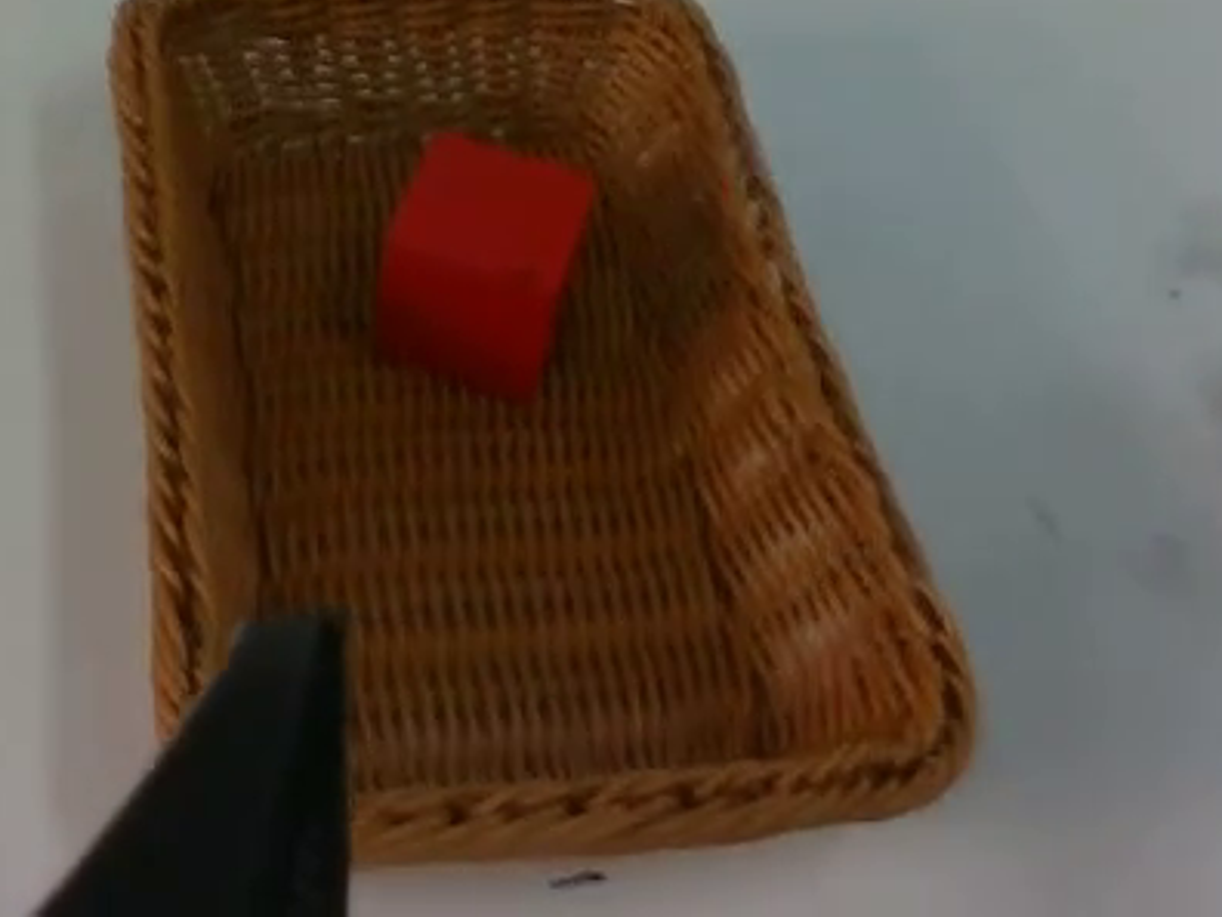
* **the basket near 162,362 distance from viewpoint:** 47.4 cm
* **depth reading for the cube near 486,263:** 50.3 cm
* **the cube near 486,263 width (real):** 5.1 cm
